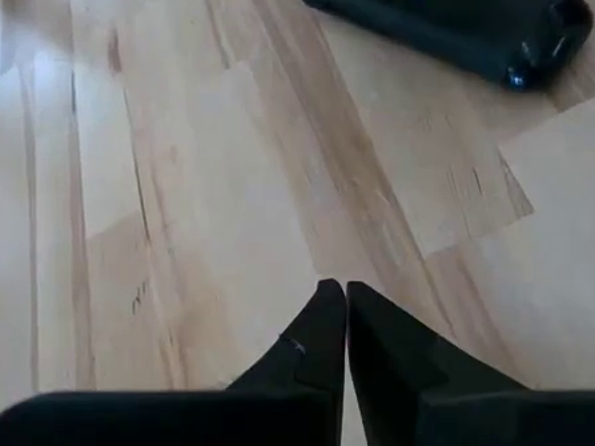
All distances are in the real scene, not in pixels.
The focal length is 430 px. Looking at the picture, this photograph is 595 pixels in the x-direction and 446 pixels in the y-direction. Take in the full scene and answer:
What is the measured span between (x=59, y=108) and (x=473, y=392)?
346 mm

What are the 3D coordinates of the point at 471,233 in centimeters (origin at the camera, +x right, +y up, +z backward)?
(6.7, -0.4, -16.4)

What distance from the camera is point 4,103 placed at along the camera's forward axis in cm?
35.9

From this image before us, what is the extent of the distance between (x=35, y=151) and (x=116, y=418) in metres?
0.34

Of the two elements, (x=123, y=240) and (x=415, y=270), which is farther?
(x=123, y=240)

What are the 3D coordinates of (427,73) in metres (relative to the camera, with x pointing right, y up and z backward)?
(0.059, 0.067, -0.193)

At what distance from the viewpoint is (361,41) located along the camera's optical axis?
21.4 centimetres

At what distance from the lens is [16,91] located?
35.6 cm

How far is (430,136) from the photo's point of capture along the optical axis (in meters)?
0.18

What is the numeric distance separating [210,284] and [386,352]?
0.506 ft

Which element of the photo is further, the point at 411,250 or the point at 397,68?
the point at 397,68

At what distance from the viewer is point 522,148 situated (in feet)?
0.54

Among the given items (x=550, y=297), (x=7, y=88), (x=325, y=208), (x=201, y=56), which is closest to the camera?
(x=550, y=297)

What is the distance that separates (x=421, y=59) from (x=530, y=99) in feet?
0.17

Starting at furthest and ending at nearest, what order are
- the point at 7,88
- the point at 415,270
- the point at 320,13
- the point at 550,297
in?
1. the point at 7,88
2. the point at 320,13
3. the point at 415,270
4. the point at 550,297

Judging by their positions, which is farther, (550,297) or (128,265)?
(128,265)

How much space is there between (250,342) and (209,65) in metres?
0.17

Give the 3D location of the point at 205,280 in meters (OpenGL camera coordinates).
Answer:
(-0.045, -0.028, -0.214)

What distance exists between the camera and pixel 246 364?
0.19 meters

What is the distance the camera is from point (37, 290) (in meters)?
0.27

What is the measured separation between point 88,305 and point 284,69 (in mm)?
171

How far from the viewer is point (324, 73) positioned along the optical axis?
0.22 meters

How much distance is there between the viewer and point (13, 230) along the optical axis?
0.30 m
